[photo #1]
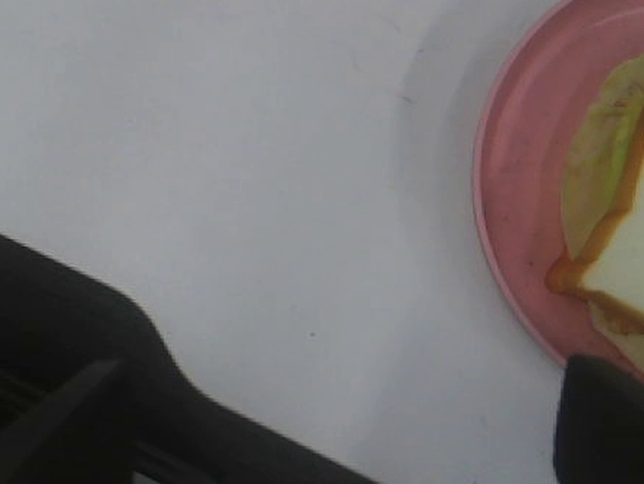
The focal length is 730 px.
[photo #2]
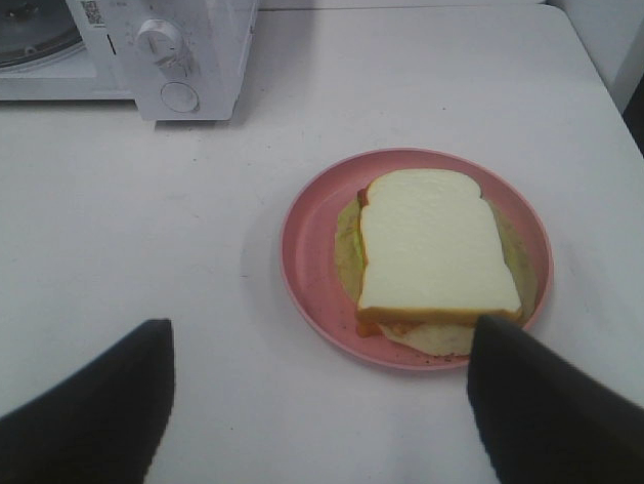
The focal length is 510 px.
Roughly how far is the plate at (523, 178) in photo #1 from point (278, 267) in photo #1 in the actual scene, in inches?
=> 4.7
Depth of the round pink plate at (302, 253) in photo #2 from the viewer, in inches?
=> 16.8
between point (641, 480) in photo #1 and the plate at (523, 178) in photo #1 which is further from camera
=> plate at (523, 178) in photo #1
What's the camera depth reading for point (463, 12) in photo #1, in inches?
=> 13.7
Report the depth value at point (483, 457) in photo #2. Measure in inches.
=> 13.2
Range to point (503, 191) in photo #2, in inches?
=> 17.2
